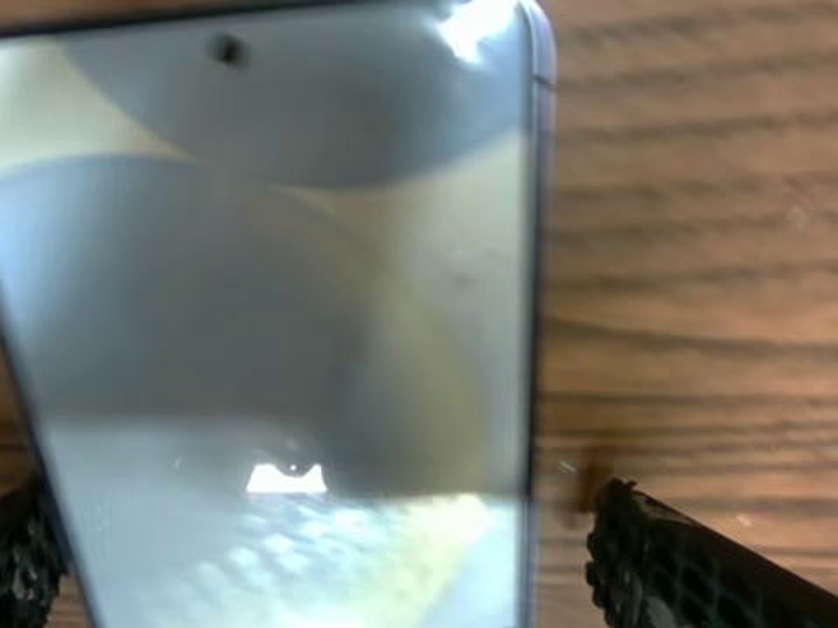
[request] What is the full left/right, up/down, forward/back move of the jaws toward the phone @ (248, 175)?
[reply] Left: 1.1 centimeters, up: 5.6 centimeters and forward: 0.5 centimeters
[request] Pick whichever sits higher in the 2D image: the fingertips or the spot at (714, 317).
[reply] The spot at (714, 317)
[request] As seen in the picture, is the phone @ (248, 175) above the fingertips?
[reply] Yes
